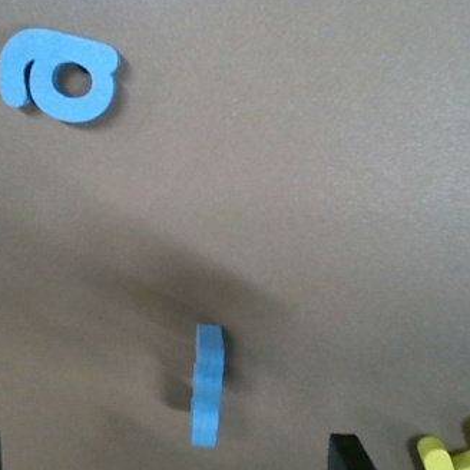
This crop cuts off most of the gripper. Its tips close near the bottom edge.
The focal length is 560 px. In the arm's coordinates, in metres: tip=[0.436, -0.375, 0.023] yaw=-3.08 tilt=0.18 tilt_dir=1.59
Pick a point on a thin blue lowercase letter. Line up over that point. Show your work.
Thin blue lowercase letter: at (209, 386)
Going straight down, the gripper lands at: (171, 402)
Offset right in the picture ≈ 0.013 m
Offset up in the picture ≈ 0.018 m
Picture right, in the arm's axes = (cos(yaw), sin(yaw)) = (cos(-3.08), sin(-3.08)) = (-0.998, -0.062)
Picture up, in the arm's axes = (-sin(yaw), cos(yaw)) = (0.062, -0.998)
Move = offset right × picture right + offset up × picture up = 0.013 × (-0.998, -0.062) + 0.018 × (0.062, -0.998) = (-0.012, -0.019) m
New position = tip + move = (0.436, -0.375) + (-0.012, -0.019) = (0.424, -0.394) m
Length of the move = √((-0.012)² + (-0.019)²) = 0.022 m
Lined up to begin with (within 0.02 m)? 0.022 ≥ 0.02, so no
